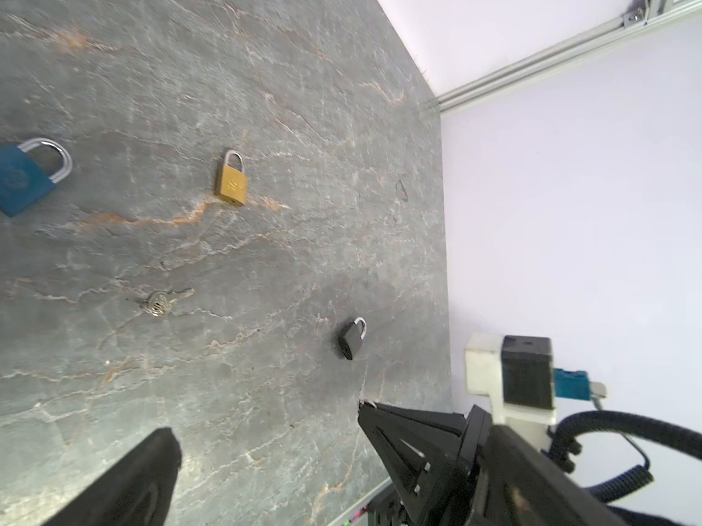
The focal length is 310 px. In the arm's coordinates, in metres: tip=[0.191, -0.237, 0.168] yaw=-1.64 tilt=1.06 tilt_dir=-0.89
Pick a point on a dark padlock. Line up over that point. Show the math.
Dark padlock: at (351, 338)
Spot straight below the gripper: (322, 449)
Error right in the image: about 0.238 m
Error up in the image: about 0.023 m
Image right, in the arm's axes = (cos(yaw), sin(yaw)) = (cos(-1.64), sin(-1.64)) = (-0.069, -0.998)
Image up, in the arm's axes = (-sin(yaw), cos(yaw)) = (0.998, -0.069)
Move = error right * image right + error up * image up = 0.238 * (-0.069, -0.998) + 0.023 * (0.998, -0.069) = (0.007, -0.239) m
Goal = tip + move = (0.191, -0.237) + (0.007, -0.239) = (0.198, -0.476) m
Length of the move = sqrt(0.007^2 + (-0.239)^2) = 0.239 m
Lined up to begin with (within 0.02 m)? 0.239 >= 0.02, so no
